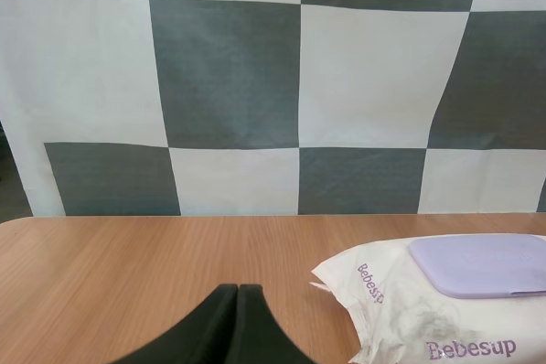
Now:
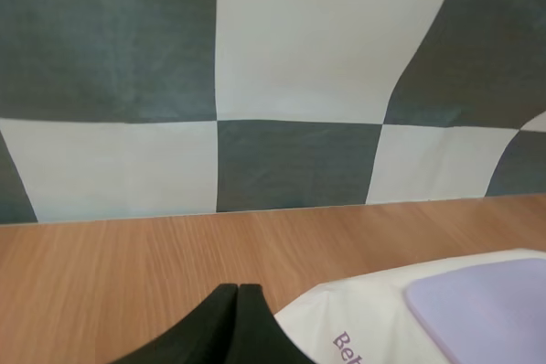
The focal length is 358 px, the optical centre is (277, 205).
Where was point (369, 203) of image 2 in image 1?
[420, 213]
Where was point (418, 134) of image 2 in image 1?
[459, 156]
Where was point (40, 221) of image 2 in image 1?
[182, 215]
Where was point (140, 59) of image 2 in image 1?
[251, 109]
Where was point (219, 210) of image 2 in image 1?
[299, 213]
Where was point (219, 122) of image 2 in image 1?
[300, 148]
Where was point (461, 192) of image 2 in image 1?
[510, 207]
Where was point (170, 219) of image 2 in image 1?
[265, 218]
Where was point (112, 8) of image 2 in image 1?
[237, 80]
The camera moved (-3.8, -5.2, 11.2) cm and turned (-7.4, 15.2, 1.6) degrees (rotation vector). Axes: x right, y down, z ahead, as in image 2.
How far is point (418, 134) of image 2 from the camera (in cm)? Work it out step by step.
Match in image 1: (459, 156)
Lens distortion: small
Without the rotation = (459, 156) rotated by (7.4, -15.2, -1.6) degrees = (352, 111)
Disparity in x = 352 − 418 = -66 px
Pixels from centre = 352 − 277 = 75 px
Depth = (focal length × move right − pixels from centre × move ahead) ÷ disparity = (358 × (-3.8) − 75 × 11.2) ÷ (-66) = (-1360.4 − 840) ÷ (-66) = -2200.4 ÷ (-66) = 33.3 cm
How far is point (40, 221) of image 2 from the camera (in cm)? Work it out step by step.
Match in image 1: (182, 215)
Lens distortion: small
Without the rotation = (182, 215) rotated by (7.4, -15.2, -1.6) degrees = (69, 171)
Disparity in y = 171 − 221 = -50 px
Pixels from centre = 171 − 205 = -34 px
Depth = (focal length × move down − pixels from centre × move ahead) ÷ disparity = (358 × (-5.2) − (-34) × 11.2) ÷ (-50) = (-1861.6 − (-380.8)) ÷ (-50) = -1480.8 ÷ (-50) = 29.6 cm
